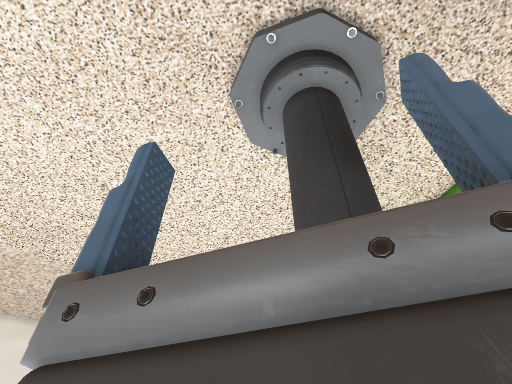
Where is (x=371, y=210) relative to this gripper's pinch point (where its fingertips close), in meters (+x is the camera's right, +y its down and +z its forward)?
(0.189, 0.063, 0.412)

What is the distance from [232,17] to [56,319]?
0.96 metres

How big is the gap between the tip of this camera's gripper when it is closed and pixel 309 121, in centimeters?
64.6

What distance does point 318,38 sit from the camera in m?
0.89

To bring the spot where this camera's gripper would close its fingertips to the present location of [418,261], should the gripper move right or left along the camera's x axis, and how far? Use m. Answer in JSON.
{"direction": "right", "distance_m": 0.020}

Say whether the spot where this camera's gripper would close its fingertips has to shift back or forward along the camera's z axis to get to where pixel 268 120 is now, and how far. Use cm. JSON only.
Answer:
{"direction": "forward", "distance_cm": 80.7}

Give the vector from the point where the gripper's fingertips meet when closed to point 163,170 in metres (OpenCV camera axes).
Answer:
(-0.052, 0.022, 0.007)

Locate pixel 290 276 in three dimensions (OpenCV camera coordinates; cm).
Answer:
(0.7, 1.6, 6.4)

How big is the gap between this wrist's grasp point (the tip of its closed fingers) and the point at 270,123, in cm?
83.2

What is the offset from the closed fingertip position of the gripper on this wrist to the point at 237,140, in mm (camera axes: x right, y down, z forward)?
(-73, -150, 1022)

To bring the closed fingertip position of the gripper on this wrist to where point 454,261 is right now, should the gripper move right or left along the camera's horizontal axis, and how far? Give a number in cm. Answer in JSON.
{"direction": "right", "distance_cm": 2.5}

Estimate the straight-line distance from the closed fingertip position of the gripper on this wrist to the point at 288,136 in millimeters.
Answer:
677

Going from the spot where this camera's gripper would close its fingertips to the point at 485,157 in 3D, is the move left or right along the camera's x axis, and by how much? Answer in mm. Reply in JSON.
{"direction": "right", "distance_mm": 50}

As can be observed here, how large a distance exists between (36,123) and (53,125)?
0.181ft

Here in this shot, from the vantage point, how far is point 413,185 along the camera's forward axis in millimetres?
1316

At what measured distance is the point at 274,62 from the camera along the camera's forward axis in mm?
938

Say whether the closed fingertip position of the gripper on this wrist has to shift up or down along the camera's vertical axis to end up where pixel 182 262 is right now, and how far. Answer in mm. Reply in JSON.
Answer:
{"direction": "down", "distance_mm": 48}

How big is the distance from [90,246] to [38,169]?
1.39 metres

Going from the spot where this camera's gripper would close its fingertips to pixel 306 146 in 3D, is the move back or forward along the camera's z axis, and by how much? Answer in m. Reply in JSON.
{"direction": "forward", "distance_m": 0.564}

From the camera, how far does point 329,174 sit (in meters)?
0.62
